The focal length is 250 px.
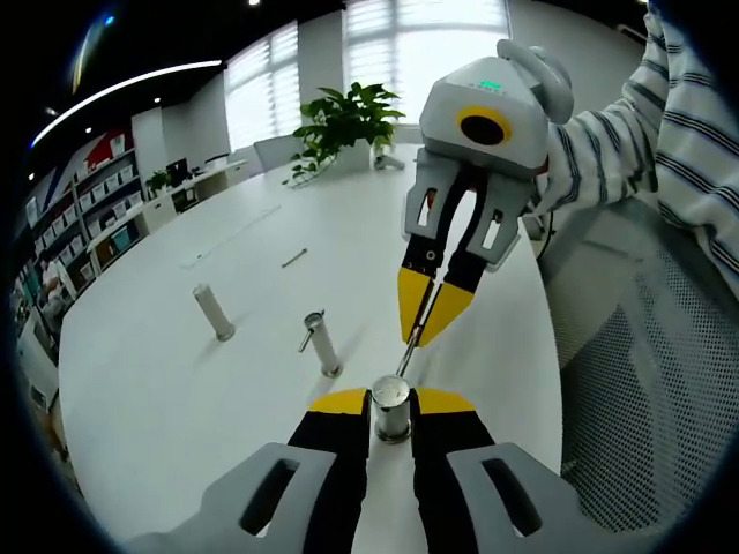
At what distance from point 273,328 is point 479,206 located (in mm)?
224

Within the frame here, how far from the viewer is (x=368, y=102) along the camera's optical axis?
0.721 metres

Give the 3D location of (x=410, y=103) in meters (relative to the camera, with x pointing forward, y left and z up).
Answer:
(1.983, -0.241, 1.813)

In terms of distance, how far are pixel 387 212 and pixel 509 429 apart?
42.8 cm

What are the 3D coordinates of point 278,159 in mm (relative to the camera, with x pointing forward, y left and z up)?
(1233, 644, 738)

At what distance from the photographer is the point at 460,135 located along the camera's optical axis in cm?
11.0

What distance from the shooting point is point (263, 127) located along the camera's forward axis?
2716 mm

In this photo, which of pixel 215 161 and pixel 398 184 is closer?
pixel 398 184

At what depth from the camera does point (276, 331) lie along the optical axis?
0.763 ft

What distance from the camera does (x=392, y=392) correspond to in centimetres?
11.9

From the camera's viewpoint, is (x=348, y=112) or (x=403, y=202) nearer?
(x=403, y=202)

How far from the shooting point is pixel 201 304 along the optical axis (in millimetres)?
190

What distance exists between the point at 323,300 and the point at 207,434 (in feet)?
0.625

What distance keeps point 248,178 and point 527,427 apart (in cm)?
356.5

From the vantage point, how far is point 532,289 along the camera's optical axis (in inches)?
10.73

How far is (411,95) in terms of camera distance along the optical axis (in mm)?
1925

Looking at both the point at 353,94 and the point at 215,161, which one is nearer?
the point at 353,94
